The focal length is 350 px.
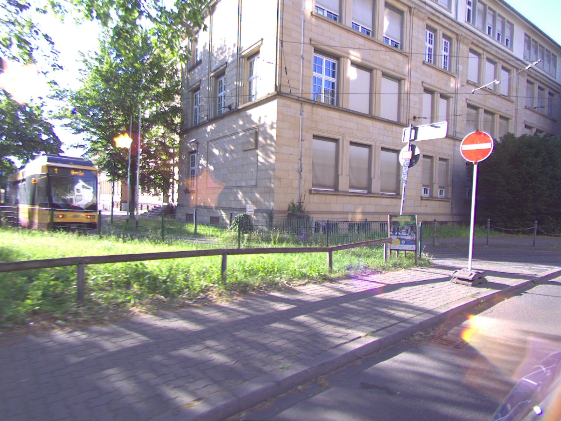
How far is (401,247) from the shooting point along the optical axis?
9.22 meters

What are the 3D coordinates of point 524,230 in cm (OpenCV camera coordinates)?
(1435, 111, 2179)

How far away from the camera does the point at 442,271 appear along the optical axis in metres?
8.26

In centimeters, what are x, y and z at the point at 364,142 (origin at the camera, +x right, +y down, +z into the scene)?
(444, -347, 1893)

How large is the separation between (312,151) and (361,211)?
14.5ft

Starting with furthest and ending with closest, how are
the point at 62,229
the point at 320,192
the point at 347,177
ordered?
the point at 347,177
the point at 320,192
the point at 62,229

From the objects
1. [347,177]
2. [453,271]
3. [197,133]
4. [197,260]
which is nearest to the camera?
[197,260]

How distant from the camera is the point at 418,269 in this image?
8.34 metres

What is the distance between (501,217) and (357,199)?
9992 millimetres

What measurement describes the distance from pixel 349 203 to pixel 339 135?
334 centimetres

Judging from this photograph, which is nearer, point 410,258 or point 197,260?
point 197,260

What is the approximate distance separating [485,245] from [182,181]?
18005 millimetres

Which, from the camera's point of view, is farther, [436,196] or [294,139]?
[436,196]

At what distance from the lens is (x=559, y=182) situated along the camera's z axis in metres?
20.3

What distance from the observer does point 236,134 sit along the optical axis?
18.0m

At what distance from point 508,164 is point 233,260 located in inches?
835

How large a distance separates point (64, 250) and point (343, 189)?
43.1 feet

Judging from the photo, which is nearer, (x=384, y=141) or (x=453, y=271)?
(x=453, y=271)

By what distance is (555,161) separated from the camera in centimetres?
2073

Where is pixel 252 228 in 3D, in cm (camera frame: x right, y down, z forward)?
(-121, 75, 1459)

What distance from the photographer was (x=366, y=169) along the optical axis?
19.2 metres

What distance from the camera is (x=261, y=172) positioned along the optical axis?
16.1 metres

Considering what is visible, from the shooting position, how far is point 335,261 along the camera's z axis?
7.93 m
